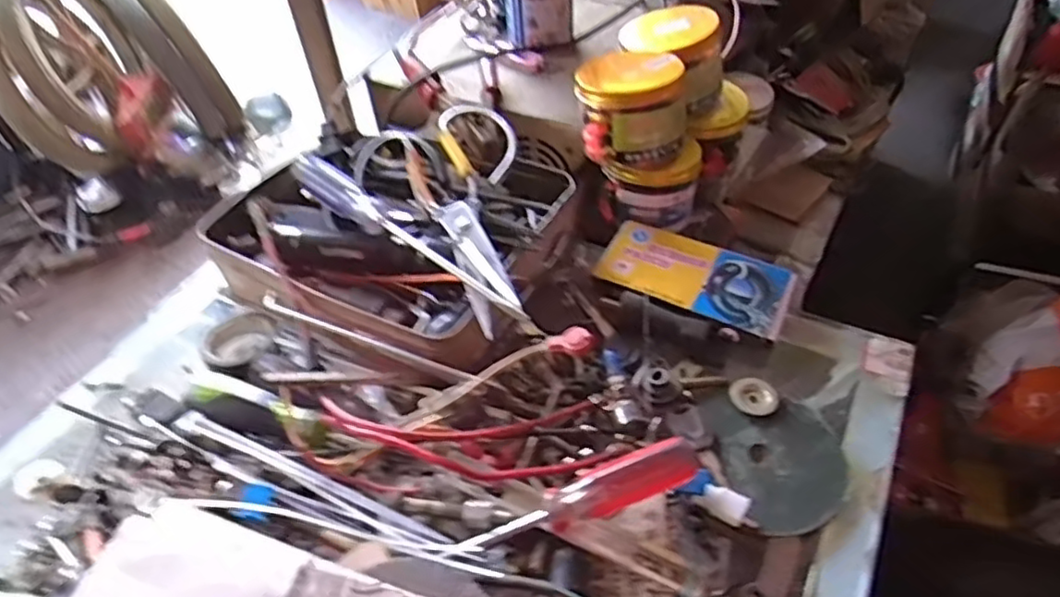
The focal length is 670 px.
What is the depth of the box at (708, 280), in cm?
51.3
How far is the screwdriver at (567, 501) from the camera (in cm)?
37.5
